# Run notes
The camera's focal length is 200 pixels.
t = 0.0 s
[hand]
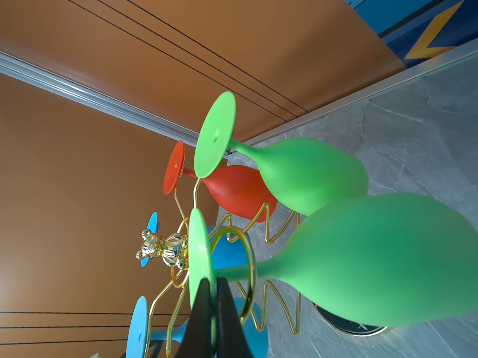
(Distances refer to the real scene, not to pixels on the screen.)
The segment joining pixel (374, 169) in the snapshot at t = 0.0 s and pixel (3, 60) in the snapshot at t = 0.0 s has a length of 954 mm.
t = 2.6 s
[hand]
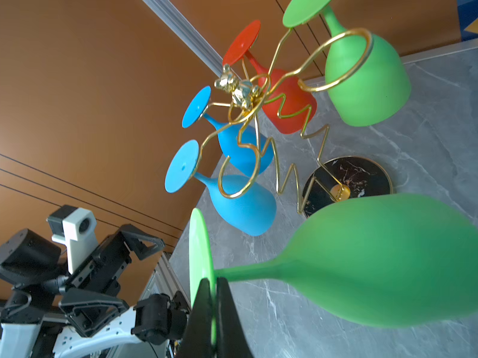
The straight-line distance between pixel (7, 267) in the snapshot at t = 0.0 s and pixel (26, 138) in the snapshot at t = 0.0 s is 346 mm.
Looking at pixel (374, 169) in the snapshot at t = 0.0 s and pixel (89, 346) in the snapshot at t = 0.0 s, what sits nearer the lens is pixel (374, 169) in the snapshot at t = 0.0 s.
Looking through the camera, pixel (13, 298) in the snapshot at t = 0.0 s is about 485 mm away.
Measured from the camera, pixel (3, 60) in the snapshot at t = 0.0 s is 484 mm away.
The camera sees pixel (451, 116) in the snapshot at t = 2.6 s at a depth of 373 mm.
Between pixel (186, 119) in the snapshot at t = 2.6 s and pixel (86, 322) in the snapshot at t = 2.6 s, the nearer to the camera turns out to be pixel (86, 322) in the snapshot at t = 2.6 s.
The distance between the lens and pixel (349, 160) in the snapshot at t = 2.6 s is 430 mm.
